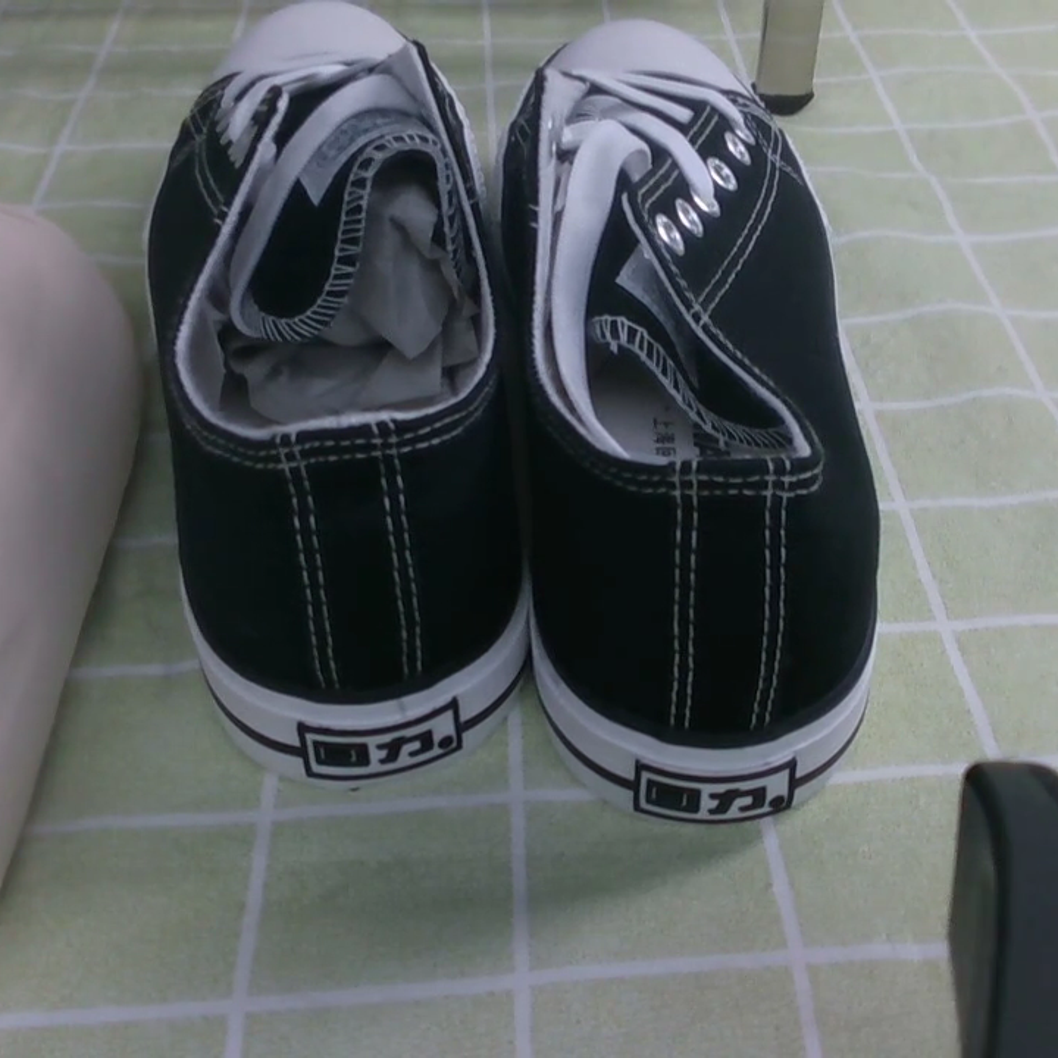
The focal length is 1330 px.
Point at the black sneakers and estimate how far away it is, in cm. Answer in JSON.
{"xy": [510, 591], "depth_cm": 24.9}
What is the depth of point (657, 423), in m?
0.225
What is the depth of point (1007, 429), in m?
0.343
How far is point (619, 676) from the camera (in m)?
0.230
